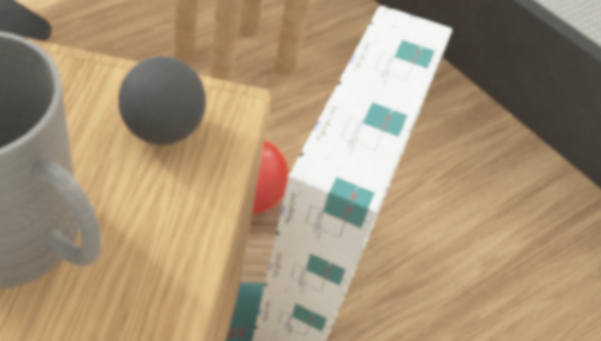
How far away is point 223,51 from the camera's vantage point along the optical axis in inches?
30.89

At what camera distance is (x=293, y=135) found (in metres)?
0.842

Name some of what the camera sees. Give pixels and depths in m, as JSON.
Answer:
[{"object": "ball", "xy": [161, 100], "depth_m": 0.419}, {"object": "box", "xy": [341, 190], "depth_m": 0.450}, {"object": "mug", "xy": [0, 190], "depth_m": 0.318}]

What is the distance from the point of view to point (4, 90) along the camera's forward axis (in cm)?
37.6

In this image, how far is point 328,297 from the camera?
0.535m

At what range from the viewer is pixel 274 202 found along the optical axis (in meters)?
0.734

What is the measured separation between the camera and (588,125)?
0.833m

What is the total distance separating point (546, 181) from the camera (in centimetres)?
85.5

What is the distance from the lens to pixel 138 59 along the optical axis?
0.880m
